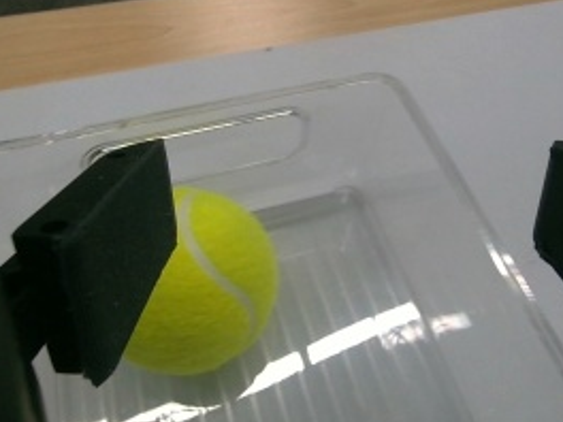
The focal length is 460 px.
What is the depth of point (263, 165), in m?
0.24
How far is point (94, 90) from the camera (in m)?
0.27
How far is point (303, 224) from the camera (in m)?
0.22
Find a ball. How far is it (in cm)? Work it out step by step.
Position in the image: (199, 280)
Edge pixels: (186, 373), (236, 204)
Span in the image = √((236 − 186)² + (373 − 204)²) = 176 px
Actual span ≈ 6.1 cm
Distance from the camera = focal length × actual span ÷ span in the image = 460 × 6.1 ÷ 176 = 15.9 cm
